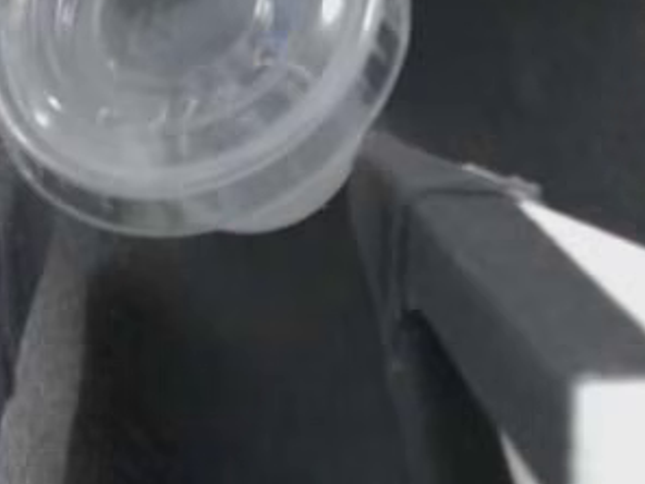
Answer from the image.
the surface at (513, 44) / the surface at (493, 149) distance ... 0.013 metres
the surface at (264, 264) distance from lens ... 0.158 metres
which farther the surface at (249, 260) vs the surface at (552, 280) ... the surface at (249, 260)
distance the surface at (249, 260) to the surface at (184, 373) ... 0.015 metres
